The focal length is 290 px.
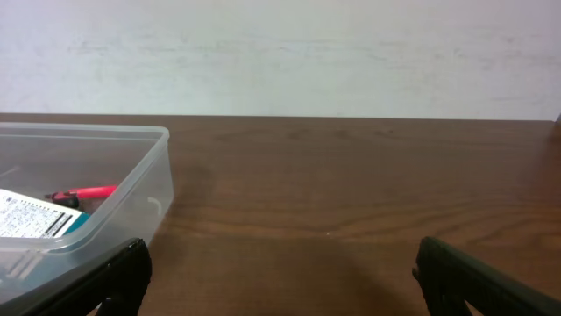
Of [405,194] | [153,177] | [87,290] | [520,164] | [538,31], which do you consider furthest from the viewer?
[538,31]

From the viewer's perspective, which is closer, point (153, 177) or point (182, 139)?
point (153, 177)

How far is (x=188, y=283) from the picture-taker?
0.27 meters

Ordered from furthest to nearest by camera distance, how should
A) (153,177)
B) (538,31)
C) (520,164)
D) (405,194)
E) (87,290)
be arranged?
(538,31) > (520,164) > (405,194) > (153,177) > (87,290)

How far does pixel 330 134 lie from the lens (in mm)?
543

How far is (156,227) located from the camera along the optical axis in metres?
0.34

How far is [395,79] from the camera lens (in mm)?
567

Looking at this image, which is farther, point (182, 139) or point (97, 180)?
point (182, 139)

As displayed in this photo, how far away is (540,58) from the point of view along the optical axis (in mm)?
533

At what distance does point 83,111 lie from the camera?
2.085 ft

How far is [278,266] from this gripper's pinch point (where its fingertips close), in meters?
0.21

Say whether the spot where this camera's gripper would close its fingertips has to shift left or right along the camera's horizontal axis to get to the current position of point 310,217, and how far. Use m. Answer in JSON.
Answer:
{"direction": "right", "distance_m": 0.040}

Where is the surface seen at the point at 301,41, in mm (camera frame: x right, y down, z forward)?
(44, -218, 537)

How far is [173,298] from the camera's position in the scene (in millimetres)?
260

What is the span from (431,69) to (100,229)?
596 mm

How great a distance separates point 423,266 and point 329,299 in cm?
19.0

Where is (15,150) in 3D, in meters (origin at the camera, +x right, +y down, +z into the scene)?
(-0.348, -0.008, 0.374)

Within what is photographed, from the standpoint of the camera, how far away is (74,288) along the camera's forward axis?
0.206 ft

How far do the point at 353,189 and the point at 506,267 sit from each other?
182 mm

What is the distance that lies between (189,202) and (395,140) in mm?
374

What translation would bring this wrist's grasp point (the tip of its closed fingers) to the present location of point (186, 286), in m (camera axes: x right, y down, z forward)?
(-0.087, 0.088, 0.174)

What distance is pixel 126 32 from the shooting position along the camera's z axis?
54.3cm

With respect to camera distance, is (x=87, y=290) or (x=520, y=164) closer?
(x=87, y=290)

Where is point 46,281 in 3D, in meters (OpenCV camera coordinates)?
(-0.179, 0.096, 0.218)

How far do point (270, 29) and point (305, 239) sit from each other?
1.288 ft

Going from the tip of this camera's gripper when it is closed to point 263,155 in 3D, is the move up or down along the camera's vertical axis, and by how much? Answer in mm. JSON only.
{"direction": "up", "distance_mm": 37}

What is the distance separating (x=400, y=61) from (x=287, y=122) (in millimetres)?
249
